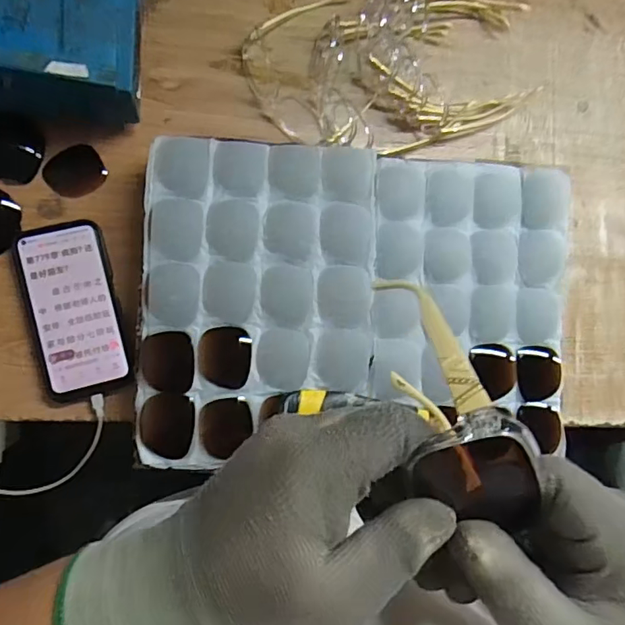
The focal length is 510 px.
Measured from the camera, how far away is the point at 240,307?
1.539 feet

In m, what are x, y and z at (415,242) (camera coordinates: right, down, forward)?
(0.100, -0.068, 0.502)

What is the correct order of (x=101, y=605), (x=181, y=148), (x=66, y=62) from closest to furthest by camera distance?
(x=101, y=605) < (x=66, y=62) < (x=181, y=148)

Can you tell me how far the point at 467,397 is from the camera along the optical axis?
202mm

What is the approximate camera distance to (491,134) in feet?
1.94

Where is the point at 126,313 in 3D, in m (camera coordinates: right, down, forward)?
(-0.186, 0.001, 0.512)

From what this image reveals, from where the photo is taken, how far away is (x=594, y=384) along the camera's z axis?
0.59 m

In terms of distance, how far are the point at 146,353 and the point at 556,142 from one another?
524 mm

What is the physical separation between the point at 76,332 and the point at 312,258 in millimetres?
235

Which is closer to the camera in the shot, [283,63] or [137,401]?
[137,401]

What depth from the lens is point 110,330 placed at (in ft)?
1.62

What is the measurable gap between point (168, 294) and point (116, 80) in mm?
187

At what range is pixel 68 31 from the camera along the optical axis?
42.1 centimetres

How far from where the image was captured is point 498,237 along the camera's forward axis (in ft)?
1.70

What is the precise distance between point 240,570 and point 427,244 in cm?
38.8

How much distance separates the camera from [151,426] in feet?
1.47

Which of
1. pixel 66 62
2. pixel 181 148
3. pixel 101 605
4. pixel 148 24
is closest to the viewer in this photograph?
pixel 101 605

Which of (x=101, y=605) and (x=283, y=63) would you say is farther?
(x=283, y=63)

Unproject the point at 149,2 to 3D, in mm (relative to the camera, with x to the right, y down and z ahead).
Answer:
(-169, -323, 534)

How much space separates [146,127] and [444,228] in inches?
12.55

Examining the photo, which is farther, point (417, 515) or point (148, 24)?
point (148, 24)

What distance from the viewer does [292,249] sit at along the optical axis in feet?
1.58

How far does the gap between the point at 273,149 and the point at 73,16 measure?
0.19 meters
